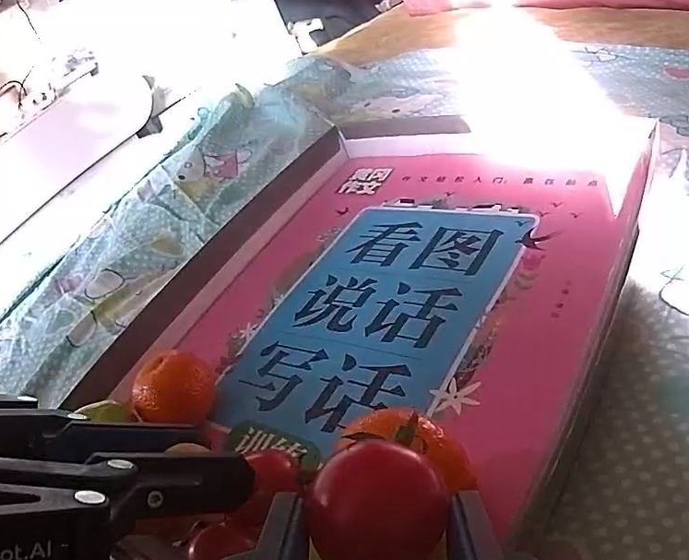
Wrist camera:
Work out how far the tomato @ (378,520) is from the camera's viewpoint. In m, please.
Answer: 0.106 meters.
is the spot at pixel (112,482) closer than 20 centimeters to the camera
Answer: Yep.
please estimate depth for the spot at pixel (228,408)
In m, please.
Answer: 0.249 meters.
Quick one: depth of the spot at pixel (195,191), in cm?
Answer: 47.0 centimeters.
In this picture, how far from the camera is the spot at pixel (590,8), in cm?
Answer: 61.5 centimeters.
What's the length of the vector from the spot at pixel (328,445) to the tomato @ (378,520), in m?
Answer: 0.106 meters.
